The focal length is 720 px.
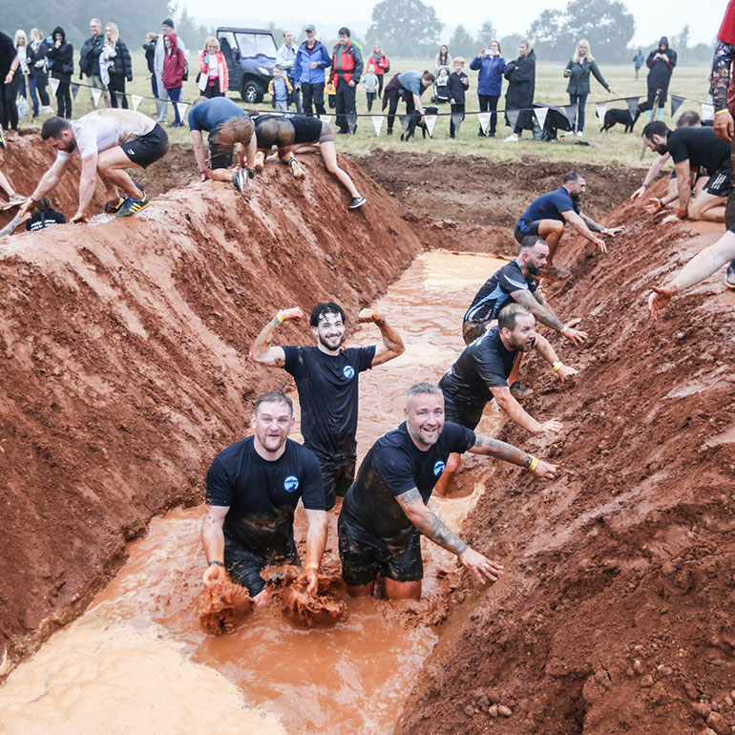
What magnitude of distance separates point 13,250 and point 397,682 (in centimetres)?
480

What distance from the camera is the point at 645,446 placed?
4555mm

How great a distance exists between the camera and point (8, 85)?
14.1 meters

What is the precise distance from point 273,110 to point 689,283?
676 inches

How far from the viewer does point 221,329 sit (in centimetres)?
807

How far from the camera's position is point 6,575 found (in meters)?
4.72

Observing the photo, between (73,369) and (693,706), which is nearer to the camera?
(693,706)

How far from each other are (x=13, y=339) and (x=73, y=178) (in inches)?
400

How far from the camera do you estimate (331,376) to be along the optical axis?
5.68m

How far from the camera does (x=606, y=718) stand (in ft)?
9.68

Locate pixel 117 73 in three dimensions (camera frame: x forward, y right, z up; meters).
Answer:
(18.05, -6.27, 7.38)

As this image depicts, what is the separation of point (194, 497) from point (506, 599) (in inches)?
124

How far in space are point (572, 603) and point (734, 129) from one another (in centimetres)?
427

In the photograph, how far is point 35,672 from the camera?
4.37 meters

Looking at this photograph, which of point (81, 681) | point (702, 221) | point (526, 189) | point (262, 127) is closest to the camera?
point (81, 681)

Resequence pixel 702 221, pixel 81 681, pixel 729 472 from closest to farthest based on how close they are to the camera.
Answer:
pixel 729 472, pixel 81 681, pixel 702 221

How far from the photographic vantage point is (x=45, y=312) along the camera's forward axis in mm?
6172

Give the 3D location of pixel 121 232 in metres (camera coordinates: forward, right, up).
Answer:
(7.56, -2.59, 1.42)

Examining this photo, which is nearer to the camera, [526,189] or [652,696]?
[652,696]

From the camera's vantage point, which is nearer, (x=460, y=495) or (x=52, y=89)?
(x=460, y=495)

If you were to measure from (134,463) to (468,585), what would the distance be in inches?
117

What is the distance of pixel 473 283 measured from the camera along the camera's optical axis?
522 inches

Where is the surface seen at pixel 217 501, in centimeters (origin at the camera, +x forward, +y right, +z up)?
(458, -96, -86)
